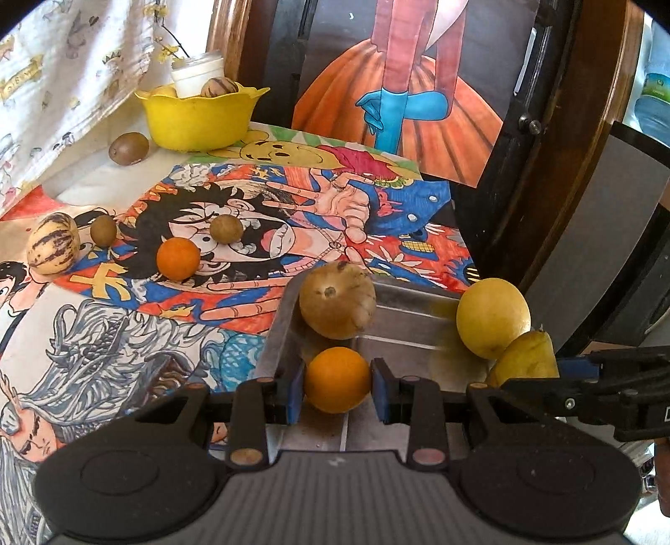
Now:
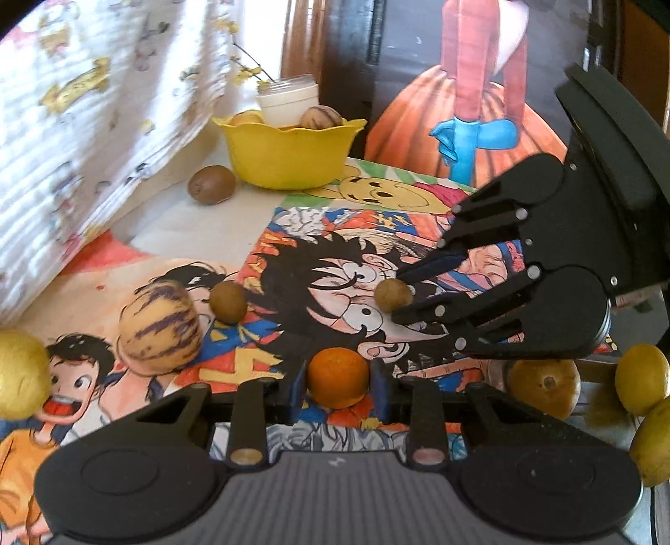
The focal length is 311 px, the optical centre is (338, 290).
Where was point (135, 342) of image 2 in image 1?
[32, 252]
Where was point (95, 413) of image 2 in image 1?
[6, 309]
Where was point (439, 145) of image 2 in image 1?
[365, 115]
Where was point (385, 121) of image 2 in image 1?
[312, 92]
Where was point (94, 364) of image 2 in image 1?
[13, 279]
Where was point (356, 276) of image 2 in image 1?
[212, 214]
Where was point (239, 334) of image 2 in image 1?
[107, 254]
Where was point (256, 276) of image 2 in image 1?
[135, 215]
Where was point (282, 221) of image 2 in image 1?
[176, 176]
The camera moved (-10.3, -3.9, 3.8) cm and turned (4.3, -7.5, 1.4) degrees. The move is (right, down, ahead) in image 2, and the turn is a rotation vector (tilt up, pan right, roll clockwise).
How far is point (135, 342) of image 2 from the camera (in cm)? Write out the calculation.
Same point in image 1: (32, 252)
Lens distortion: too large to triangulate
Estimated depth ≈ 13.7 cm
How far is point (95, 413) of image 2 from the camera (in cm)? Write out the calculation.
Same point in image 1: (6, 309)
Lens distortion: too large to triangulate
Estimated depth ≈ 12.6 cm
